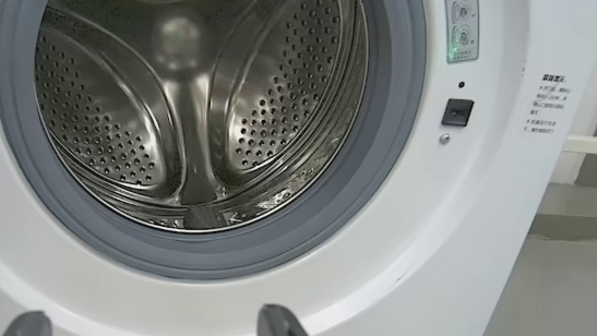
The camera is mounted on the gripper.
- Tell me how far into the scene the spot at pixel (218, 334) sits, measured from the camera. Reply in plain English.
- From the lens, the spot at pixel (218, 334) is about 20 inches away.
- If I drew a straight line from the spot at pixel (381, 321) to the spot at pixel (575, 196), how long would it be? Reply in plain English.
- Measured in 3D, the distance from the spot at pixel (381, 321) to the spot at pixel (575, 196) is 47 inches.
- How far back from the lens is the spot at pixel (317, 291)? Reply in plain English.
- The range from the camera to the spot at pixel (317, 291) is 20 inches.
- What depth would a depth sensor at the camera report for the spot at pixel (381, 321)? Reply in plain English.
- The spot at pixel (381, 321) is at a depth of 21 inches.
